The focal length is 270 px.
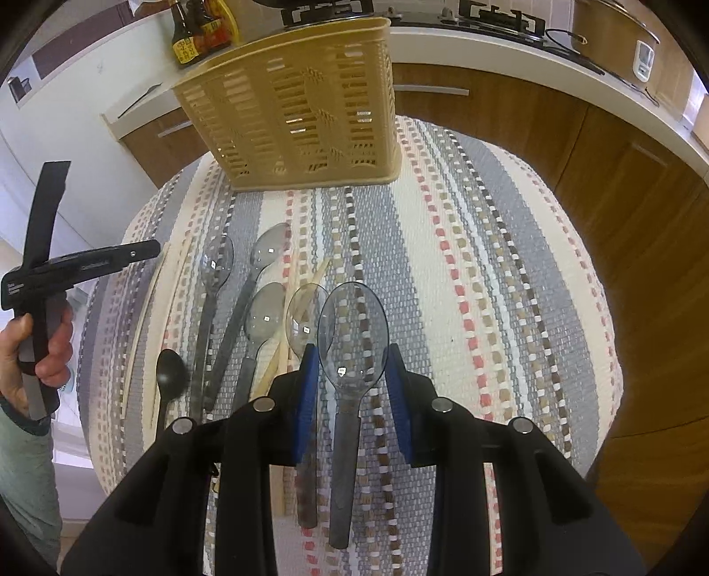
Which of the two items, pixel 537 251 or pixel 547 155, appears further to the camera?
pixel 547 155

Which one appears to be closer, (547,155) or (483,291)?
(483,291)

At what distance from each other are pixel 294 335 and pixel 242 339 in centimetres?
4.3

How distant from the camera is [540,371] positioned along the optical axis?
5.74 inches

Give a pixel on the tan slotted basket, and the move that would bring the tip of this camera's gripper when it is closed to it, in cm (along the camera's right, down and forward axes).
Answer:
(301, 110), offset (-4.1, -17.3, 4.6)

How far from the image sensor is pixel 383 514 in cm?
12.5

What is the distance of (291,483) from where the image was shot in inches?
5.56

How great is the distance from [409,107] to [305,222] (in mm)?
292

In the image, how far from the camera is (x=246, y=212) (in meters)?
0.253

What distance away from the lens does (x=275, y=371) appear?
0.579ft

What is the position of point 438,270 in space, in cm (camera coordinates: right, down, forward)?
(6.2, -1.3, 19.1)

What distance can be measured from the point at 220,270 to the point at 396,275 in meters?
0.154

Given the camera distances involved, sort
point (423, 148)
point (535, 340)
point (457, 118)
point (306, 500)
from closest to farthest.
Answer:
1. point (306, 500)
2. point (535, 340)
3. point (423, 148)
4. point (457, 118)

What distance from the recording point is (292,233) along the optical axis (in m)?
0.229

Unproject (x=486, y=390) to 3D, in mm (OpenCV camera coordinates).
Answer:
(84, 64, 149)

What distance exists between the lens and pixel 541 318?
16.2cm

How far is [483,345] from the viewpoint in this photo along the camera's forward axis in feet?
0.532

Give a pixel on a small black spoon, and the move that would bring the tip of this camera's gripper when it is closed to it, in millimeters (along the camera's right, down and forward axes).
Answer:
[170, 377], offset (-143, 32, 41)

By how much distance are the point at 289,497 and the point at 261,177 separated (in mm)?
278

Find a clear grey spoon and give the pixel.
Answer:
(354, 328)
